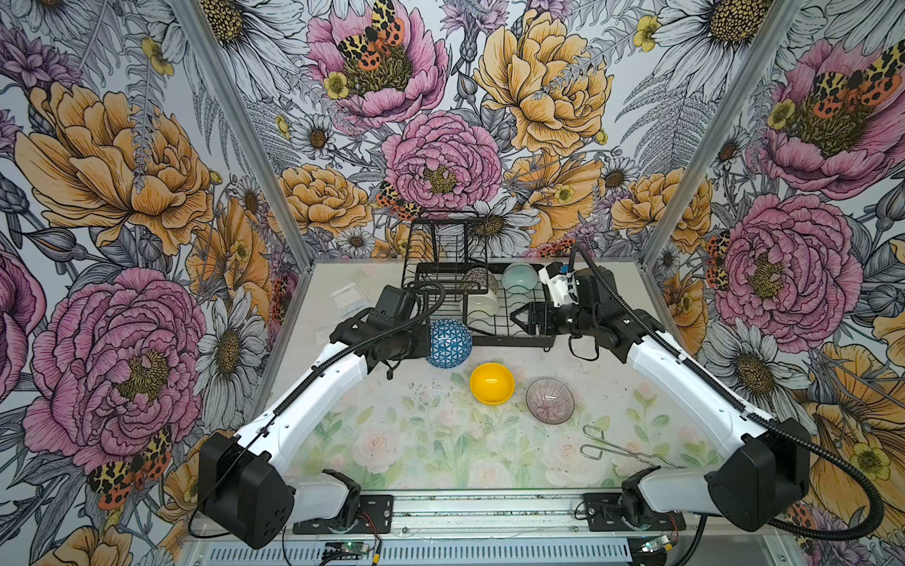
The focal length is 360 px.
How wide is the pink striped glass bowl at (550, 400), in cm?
11.9
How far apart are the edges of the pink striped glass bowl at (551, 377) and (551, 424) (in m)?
0.111
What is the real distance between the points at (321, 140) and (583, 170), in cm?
72.2
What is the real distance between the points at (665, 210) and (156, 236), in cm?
129.6
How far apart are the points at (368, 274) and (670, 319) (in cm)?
99.8
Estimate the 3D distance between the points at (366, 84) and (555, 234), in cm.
71.0
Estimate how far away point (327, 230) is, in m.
1.186
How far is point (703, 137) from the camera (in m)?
0.948
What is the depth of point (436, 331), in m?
0.843
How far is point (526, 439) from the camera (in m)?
0.858
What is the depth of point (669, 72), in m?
0.835
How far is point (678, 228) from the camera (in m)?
1.112
